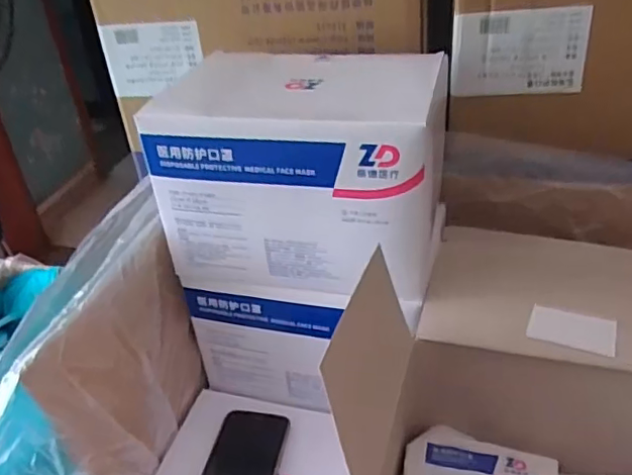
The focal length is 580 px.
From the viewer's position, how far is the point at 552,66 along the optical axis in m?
0.628

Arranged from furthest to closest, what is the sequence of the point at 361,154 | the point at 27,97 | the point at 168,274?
the point at 27,97 → the point at 168,274 → the point at 361,154

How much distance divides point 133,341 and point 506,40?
50.0 cm

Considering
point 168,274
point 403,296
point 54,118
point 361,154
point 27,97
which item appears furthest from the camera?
point 54,118

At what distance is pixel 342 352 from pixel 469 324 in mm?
194

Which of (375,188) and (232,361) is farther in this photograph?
(232,361)

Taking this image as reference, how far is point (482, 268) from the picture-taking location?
59.3 centimetres

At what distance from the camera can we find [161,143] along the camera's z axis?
524 millimetres

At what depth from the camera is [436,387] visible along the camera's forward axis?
0.516 meters

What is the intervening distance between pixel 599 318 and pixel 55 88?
2196 mm

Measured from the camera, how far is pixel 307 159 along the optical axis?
0.493 m

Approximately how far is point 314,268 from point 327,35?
11.14 inches

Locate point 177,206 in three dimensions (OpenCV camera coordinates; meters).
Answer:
(-0.135, -0.030, 0.558)

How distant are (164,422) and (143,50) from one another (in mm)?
449

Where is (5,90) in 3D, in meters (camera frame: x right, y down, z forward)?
(-1.016, -0.481, 1.882)

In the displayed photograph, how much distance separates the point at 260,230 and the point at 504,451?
0.986 feet

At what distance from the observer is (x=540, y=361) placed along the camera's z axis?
1.600 ft

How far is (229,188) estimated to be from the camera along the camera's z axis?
533 millimetres

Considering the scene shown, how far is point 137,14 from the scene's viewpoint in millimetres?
702

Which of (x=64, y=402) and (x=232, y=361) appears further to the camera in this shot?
(x=232, y=361)

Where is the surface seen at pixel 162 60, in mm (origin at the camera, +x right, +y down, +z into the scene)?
(-194, -223, 725)

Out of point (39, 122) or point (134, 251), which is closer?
point (134, 251)

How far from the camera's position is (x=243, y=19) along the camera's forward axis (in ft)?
2.214
